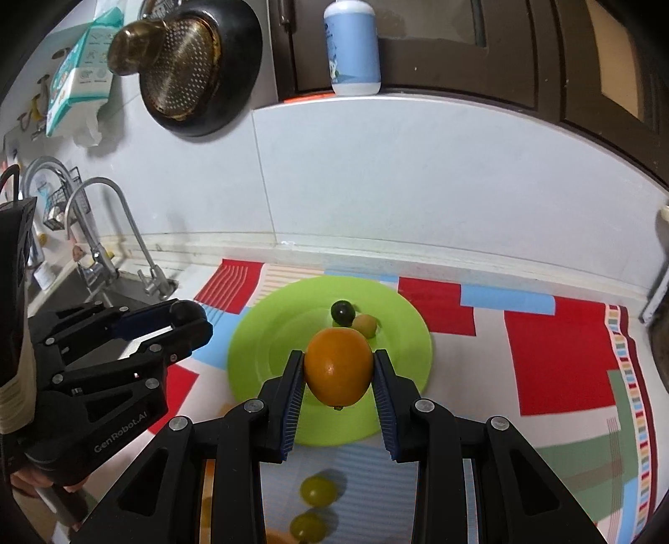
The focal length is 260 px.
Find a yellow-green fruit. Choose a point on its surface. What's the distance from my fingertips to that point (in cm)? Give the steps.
Where the fingertips would meet: at (340, 358), depth ≈ 12.9 cm
Yellow-green fruit: at (366, 324), depth ≈ 27.5 cm
Ahead = object depth − fingertip depth = 27.5 − 12.9 = 14.6 cm
Right of the fingertips ≈ 2.9 cm
Down from the fingertips ≈ 0.3 cm
Total distance = √(ahead² + right² + down²) = √(14.6² + 2.9² + 0.3²) = 14.9 cm
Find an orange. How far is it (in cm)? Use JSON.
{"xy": [338, 357], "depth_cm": 10.3}
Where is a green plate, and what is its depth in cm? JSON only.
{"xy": [282, 324], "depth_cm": 30.6}
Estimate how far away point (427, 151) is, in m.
0.24
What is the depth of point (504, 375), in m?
0.23
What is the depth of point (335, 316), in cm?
29.3
